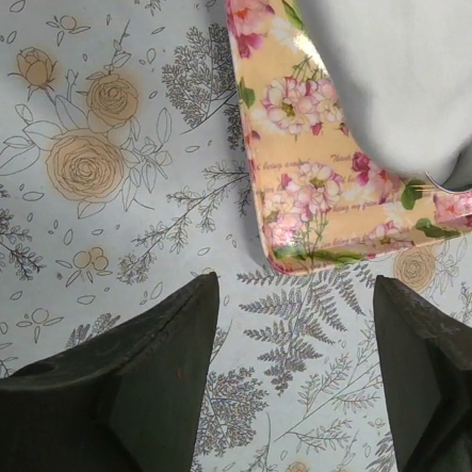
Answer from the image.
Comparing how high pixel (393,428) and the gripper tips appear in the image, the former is lower.
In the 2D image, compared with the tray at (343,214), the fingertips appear lower.
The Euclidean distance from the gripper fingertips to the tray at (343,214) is 17 centimetres.
